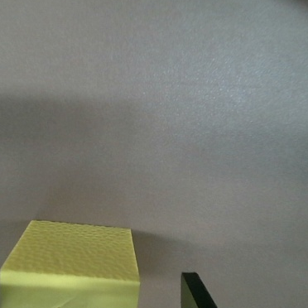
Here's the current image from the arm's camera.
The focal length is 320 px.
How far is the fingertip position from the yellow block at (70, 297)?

The straight-line distance between the gripper tips and the yellow block at (70, 297) is 3.7 centimeters.

